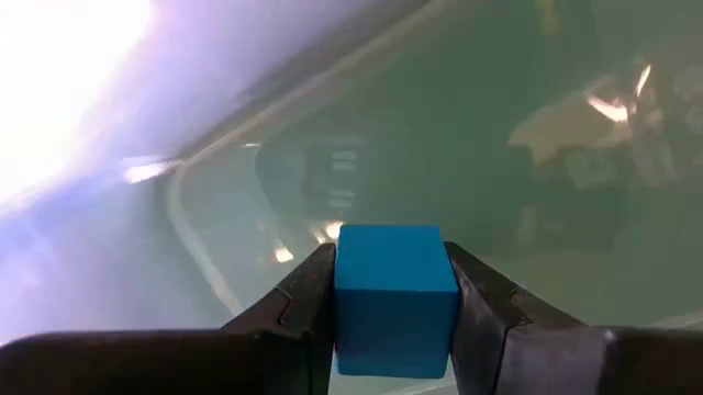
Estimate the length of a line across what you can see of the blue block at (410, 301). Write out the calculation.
Physical size ≈ 2.8 cm
Endpoints: (335, 301), (457, 301)
Size in the image = 457 - 335 = 122 px
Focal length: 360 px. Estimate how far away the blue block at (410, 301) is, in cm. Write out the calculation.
Distance from the camera = focal length · physical size / size in the image = 360 · 2.8 / 122 = 8.3 cm
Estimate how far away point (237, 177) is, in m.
0.126
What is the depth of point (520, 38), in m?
0.092
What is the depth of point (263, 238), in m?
0.132
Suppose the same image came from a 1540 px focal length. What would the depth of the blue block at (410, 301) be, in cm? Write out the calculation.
Distance from the camera = focal length · physical size / size in the image = 1540 · 2.8 / 122 = 35.3 cm
